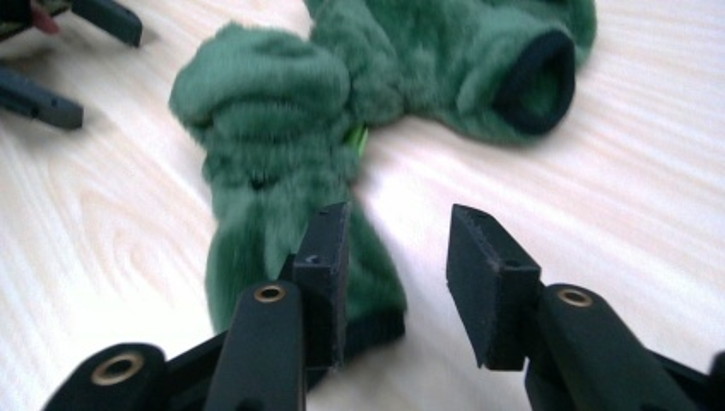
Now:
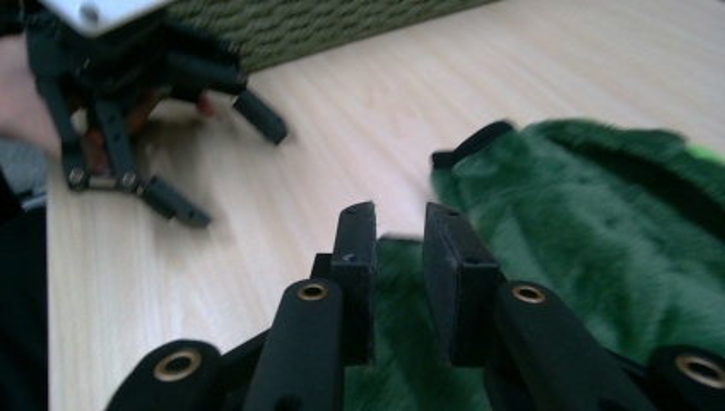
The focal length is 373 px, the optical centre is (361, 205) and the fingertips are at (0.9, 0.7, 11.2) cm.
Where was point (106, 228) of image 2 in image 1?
out of view
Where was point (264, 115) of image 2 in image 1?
[110, 9]
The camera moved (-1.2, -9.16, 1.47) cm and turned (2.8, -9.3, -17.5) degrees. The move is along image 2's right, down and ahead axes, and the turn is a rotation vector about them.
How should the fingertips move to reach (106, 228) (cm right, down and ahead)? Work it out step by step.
In image 1: out of view, so can't triangulate
Estimated depth ≈ 23.8 cm
Right of the camera = (x - centre x) * depth / focal length = (106 - 361) * 23.8 / 373 = -16.3 cm
Down from the camera = (y - centre y) * depth / focal length = (228 - 205) * 23.8 / 373 = 1.5 cm
From the fingertips = (right, down, depth) - fingertips = (-16.3, 1.5, 23.8) - (0.9, 0.7, 11.2) = (-17.2, 0.8, 12.6) cm
Between the fingers? no
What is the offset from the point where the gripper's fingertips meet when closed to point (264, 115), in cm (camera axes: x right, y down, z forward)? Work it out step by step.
In image 1: (110, 9)
Lens distortion: small
With the camera's turn undone = (110, 9) rotated by (-2.8, 9.3, 17.5) degrees = (253, -6)
Shift in y = -6 - 115 = -121 px
Pixels from centre = -6 - 205 = -211 px
Depth = (focal length * move down - pixels from centre * move ahead) / shift = (373 * (-9.16) - (-211) * 1.47) / (-121) = (-3416.68 - (-310.17)) / (-121) = -3106.51 / (-121) = 25.7 cm
Right of the camera = (x - centre x) * depth / focal length = (264 - 361) * 25.7 / 373 = -6.7 cm
Down from the camera = (y - centre y) * depth / focal length = (115 - 205) * 25.7 / 373 = -6.2 cm
From the fingertips = (right, down, depth) - fingertips = (-6.7, -6.2, 25.7) - (0.9, 0.7, 11.2) = (-7.6, -6.9, 14.5) cm
Between the fingers? no
